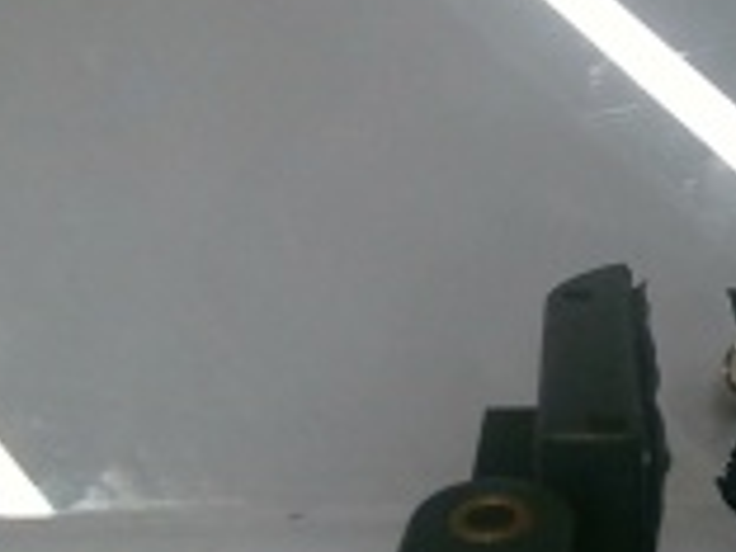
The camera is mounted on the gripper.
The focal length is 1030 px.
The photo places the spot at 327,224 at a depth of 15.1 cm.
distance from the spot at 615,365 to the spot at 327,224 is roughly 7.6 cm
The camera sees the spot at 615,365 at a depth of 8.1 cm.
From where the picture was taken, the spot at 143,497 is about 14.5 cm away.
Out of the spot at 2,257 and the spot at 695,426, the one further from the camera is the spot at 2,257.
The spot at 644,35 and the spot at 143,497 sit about 9.6 cm from each other.
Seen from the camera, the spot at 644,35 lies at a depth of 14.9 cm.
